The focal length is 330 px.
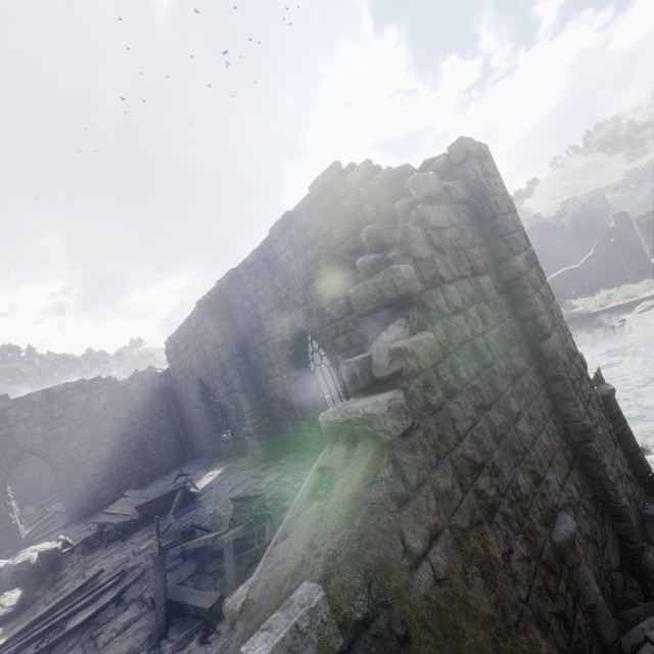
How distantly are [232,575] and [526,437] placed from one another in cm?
481

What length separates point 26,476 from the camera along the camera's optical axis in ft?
71.5

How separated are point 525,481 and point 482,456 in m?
0.99

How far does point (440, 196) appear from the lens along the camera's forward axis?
195 inches

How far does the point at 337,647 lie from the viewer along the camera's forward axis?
78.3 inches

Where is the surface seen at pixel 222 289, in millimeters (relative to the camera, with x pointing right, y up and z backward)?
(-3976, 1416, -12414)

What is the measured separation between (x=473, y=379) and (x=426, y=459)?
146 cm

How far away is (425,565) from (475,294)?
137 inches

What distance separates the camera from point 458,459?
11.0 feet

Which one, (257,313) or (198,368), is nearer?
(257,313)

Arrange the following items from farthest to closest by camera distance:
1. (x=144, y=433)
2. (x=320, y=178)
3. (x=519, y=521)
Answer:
(x=144, y=433) > (x=320, y=178) > (x=519, y=521)

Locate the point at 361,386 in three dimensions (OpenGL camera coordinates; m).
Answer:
(0.37, -0.65, -3.57)

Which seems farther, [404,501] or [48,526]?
[48,526]

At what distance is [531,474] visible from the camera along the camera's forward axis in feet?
13.9

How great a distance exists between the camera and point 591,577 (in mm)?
4125

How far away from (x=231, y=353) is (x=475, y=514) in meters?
10.6

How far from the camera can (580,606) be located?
156 inches

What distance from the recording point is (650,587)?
4812 millimetres

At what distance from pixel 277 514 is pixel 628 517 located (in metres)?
6.44

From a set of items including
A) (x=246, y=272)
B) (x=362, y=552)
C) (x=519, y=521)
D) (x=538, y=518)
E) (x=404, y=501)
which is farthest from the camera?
(x=246, y=272)

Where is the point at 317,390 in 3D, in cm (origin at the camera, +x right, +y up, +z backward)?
(-32, -211, -1083)

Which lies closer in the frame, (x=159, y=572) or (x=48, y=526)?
(x=159, y=572)

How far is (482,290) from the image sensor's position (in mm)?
4871
